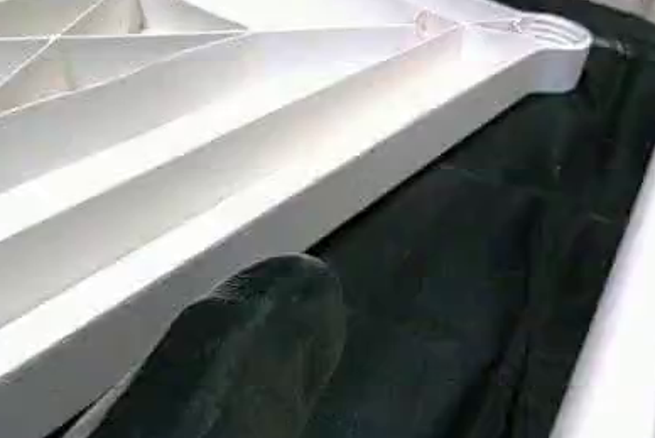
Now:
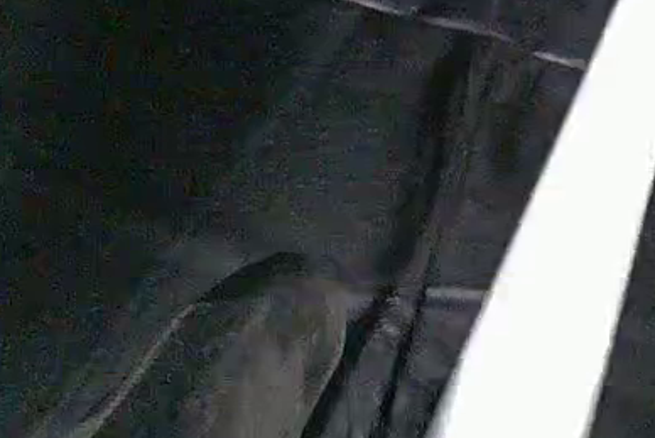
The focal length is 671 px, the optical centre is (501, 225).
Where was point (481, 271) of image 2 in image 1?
[565, 343]
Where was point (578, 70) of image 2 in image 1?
[616, 226]
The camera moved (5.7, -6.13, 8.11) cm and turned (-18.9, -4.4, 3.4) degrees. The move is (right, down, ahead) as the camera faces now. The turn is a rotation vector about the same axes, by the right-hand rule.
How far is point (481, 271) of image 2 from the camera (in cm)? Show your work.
In image 1: (565, 343)
Lens distortion: small
Without the rotation = (565, 343) rotated by (18.9, 4.4, -3.4) degrees = (618, 114)
Shift in y = 114 - 271 = -157 px
Pixels from centre = 114 - 225 = -111 px
Depth = (focal length · move down - pixels from centre · move ahead) / shift = (671 · (-6.13) - (-111) · 8.11) / (-157) = (-4113.23 - (-900.21)) / (-157) = -3213.02 / (-157) = 20.5 cm
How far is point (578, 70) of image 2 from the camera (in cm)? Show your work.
In image 1: (616, 226)
Lens distortion: small
Without the rotation = (616, 226) rotated by (18.9, 4.4, -3.4) degrees = (672, -15)
Shift in x = 672 - 578 = 94 px
Pixels from centre = 672 - 501 = 171 px
Depth = (focal length · move right - pixels from centre · move ahead) / shift = (671 · 5.7 - 171 · 8.11) / 94 = (3824.7 - 1386.81) / 94 = 2437.89 / 94 = 25.9 cm
